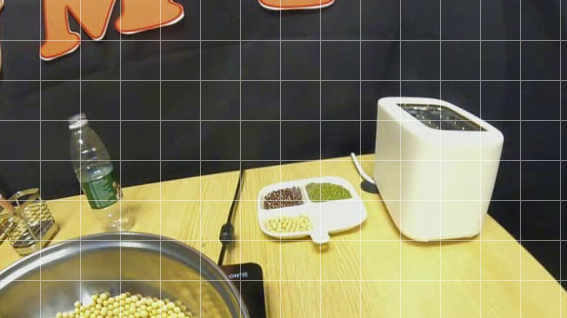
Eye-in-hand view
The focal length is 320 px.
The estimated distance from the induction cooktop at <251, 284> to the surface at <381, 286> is 14.9 cm.
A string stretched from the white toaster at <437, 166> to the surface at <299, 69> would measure 45.1 cm.
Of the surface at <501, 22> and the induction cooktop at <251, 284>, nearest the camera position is the induction cooktop at <251, 284>.
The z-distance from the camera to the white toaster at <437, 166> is 32.8 cm.
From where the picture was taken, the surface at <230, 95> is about 69.5 cm away.
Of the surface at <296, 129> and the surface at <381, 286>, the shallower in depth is the surface at <381, 286>.
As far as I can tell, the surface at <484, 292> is 27.8 cm from the camera.
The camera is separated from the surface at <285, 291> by 33.0 cm.
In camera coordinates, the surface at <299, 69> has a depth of 68.7 cm.
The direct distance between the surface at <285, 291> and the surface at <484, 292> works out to 23.8 cm.
